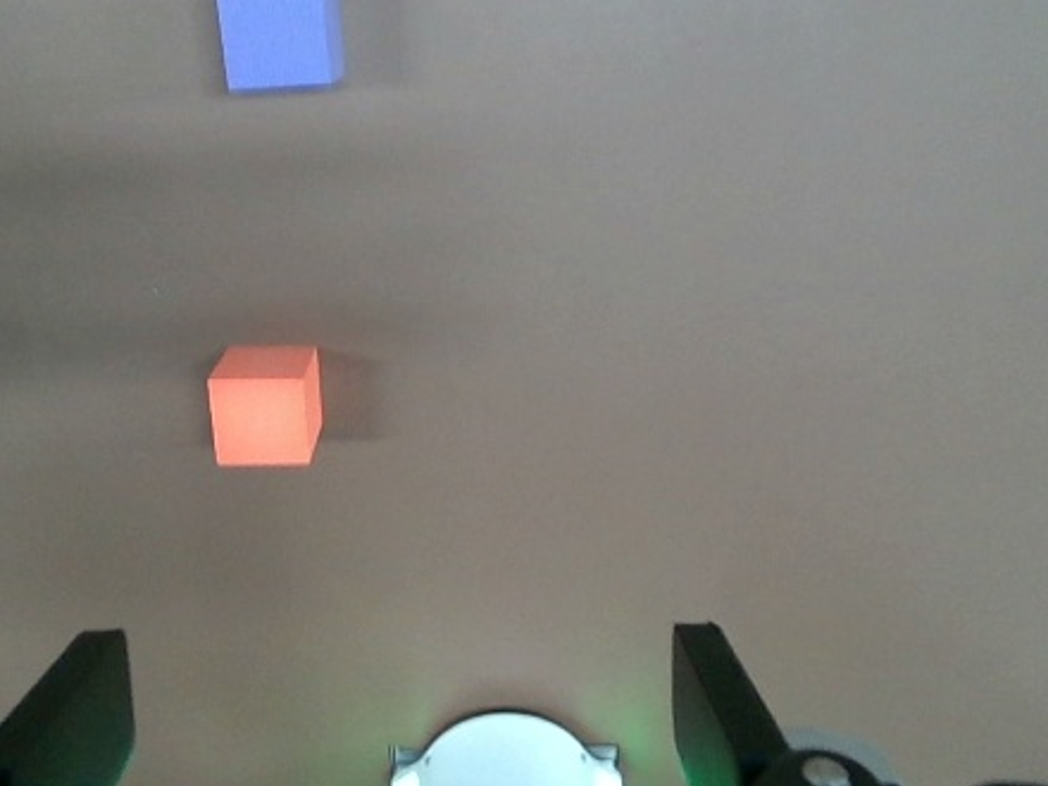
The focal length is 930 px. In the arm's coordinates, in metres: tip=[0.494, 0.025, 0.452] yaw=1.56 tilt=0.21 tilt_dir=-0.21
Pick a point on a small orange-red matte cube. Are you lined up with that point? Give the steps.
Small orange-red matte cube: at (263, 387)
Spot straight below the gripper: (467, 177)
Offset right in the image ≈ -0.128 m
Offset up in the image ≈ -0.122 m
Image right, in the arm's axes = (cos(yaw), sin(yaw)) = (cos(1.56), sin(1.56)) = (0.011, 1.000)
Image up, in the arm's axes = (-sin(yaw), cos(yaw)) = (-1.000, 0.011)
Move = offset right × image right + offset up × image up = -0.128 × (0.011, 1.000) + (-0.122) × (-1.000, 0.011) = (0.121, -0.129) m
Goal = tip + move = (0.494, 0.025) + (0.121, -0.129) = (0.615, -0.104) m
Length of the move = √(0.121² + (-0.129)²) = 0.177 m
Lined up (within 0.02 m)? 0.177 ≥ 0.02, so no
